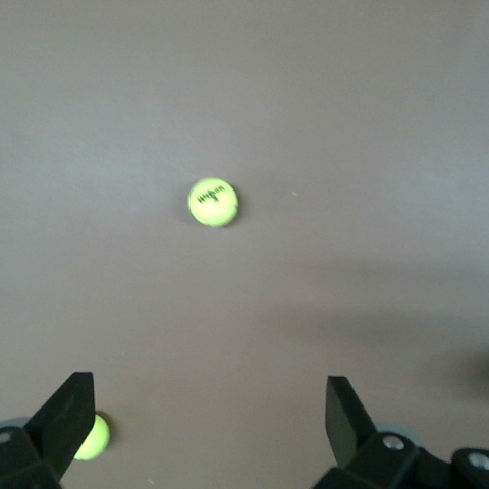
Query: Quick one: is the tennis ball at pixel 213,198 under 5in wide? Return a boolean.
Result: true
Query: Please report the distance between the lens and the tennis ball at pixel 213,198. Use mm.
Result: 550mm.
